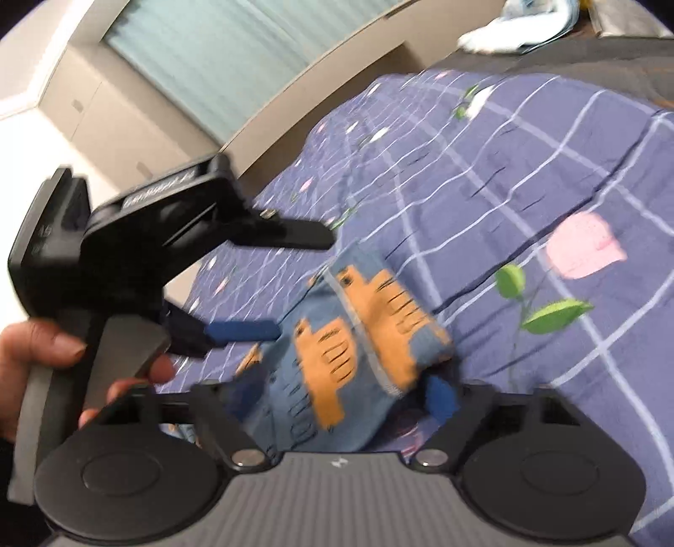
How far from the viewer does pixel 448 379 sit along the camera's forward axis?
0.441 ft

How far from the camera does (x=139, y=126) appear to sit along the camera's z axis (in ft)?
4.74

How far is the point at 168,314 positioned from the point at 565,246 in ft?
0.74

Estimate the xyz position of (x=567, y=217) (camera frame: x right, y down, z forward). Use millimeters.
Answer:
(126, -42, 137)

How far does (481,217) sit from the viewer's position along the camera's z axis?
0.626 feet

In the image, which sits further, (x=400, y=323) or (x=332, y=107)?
(x=332, y=107)

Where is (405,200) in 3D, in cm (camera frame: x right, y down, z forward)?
(5.9, -8.6, 27.5)

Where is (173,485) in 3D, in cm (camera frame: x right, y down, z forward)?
(-3.1, 3.6, 4.4)

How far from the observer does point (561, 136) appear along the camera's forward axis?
0.16 m

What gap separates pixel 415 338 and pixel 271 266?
365mm

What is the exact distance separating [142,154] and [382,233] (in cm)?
203.4

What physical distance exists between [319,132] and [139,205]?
42.54 inches

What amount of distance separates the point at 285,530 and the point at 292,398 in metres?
0.17

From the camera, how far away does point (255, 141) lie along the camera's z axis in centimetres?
159.7

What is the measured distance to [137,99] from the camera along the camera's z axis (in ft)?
4.71

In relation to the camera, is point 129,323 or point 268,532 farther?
point 129,323

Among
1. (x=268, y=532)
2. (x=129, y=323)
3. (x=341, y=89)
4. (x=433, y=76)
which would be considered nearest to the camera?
(x=268, y=532)

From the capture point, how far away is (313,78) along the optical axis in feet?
4.54

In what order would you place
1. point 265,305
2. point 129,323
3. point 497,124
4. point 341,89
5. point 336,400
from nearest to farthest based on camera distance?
point 129,323
point 336,400
point 497,124
point 265,305
point 341,89

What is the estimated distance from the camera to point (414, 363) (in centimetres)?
14.3

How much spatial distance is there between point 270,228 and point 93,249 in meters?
0.09

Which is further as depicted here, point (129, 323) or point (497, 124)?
point (497, 124)

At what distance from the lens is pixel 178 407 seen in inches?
2.98
